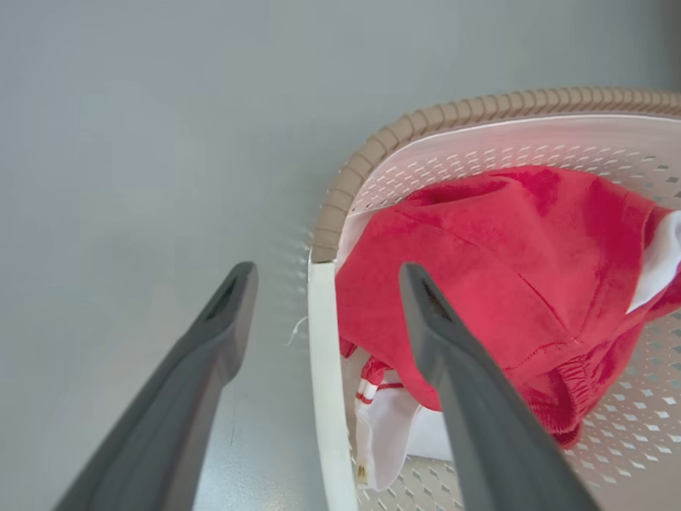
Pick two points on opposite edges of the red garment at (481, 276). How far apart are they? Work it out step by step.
Physical size ≈ 16.7 cm
Edges: (367, 224), (633, 347)
Apparent size = √((633 - 367)² + (347 - 224)²) = 293 px
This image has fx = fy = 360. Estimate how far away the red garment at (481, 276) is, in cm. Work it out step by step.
Depth = focal length · physical size / apparent size = 360 · 16.7 / 293 = 20.5 cm
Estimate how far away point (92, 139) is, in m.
0.260
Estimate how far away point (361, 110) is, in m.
0.302
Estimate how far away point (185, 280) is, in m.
0.270
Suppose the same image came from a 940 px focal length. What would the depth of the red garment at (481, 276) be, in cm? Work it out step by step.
Depth = focal length · physical size / apparent size = 940 · 16.7 / 293 = 53.6 cm
